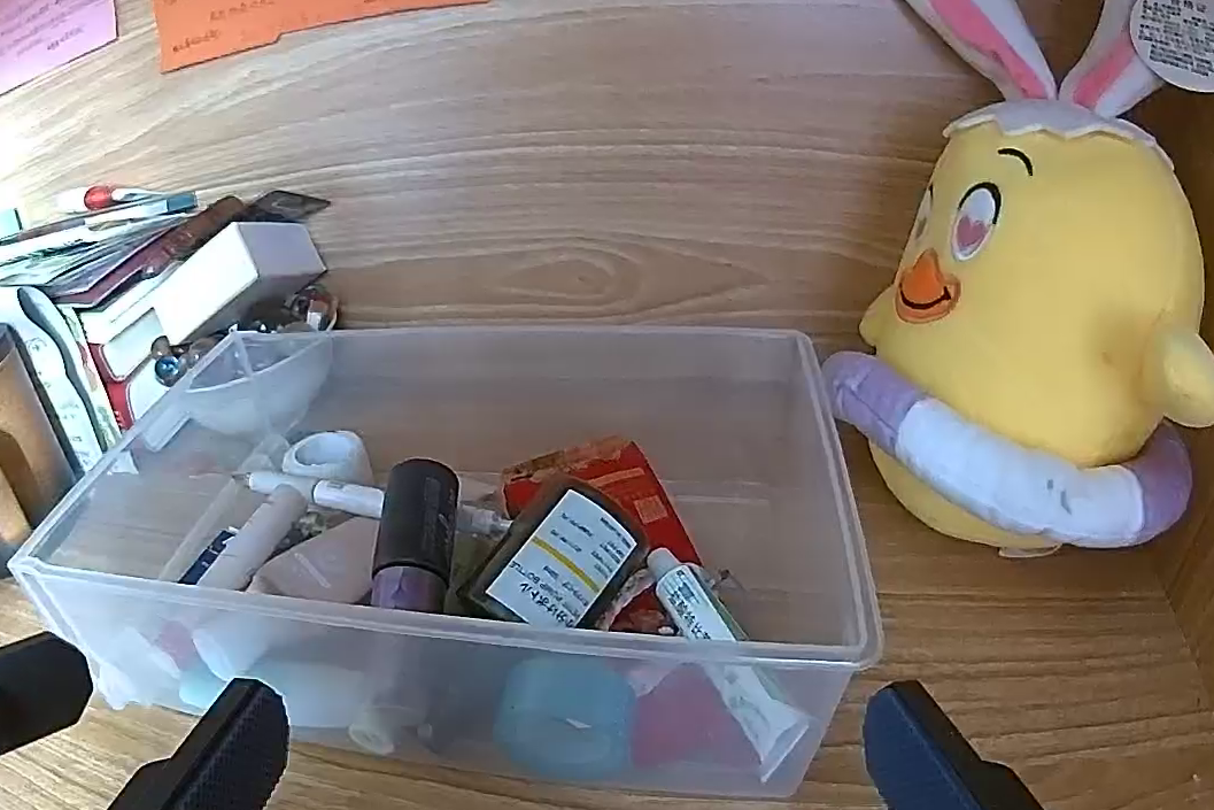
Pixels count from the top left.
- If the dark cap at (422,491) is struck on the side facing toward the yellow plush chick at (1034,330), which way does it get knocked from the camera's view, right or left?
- Left
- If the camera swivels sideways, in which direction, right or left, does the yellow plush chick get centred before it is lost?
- Right
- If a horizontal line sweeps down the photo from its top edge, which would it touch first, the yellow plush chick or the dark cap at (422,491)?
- The yellow plush chick
